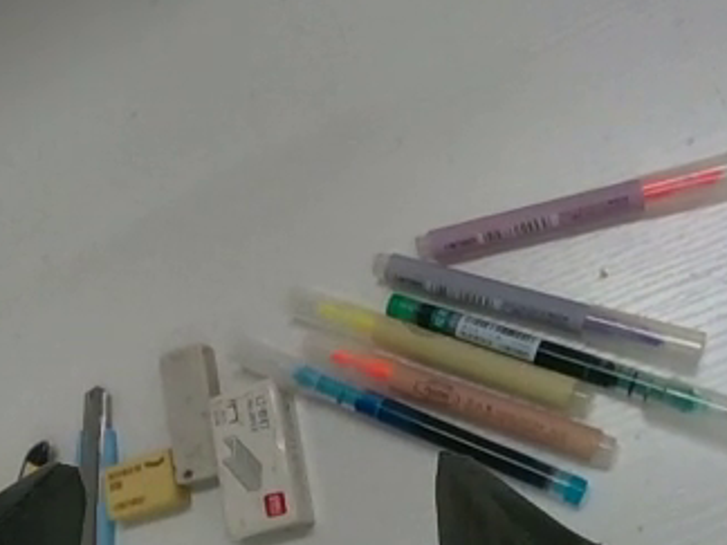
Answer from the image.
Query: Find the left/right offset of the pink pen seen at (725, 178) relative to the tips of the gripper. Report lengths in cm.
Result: It comes to 15.3 centimetres to the right.
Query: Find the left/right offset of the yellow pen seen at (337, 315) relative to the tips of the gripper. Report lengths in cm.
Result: It comes to 2.5 centimetres to the right.
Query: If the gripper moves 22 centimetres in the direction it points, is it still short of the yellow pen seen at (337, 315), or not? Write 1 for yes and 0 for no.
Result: 0
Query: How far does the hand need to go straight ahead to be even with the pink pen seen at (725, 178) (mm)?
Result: 158 millimetres forward.
